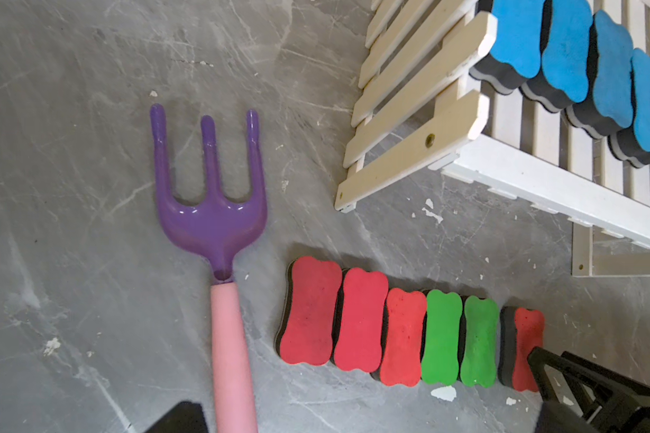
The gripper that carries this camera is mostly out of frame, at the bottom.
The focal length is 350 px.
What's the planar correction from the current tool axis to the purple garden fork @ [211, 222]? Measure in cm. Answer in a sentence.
To center the purple garden fork @ [211, 222] on the tool axis, the gripper moves 10.7cm to the left and 2.4cm down.
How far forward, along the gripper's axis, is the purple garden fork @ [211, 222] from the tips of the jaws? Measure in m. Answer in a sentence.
Depth-wise, along the approach, the purple garden fork @ [211, 222] lies in front of the fingers by 0.160m.
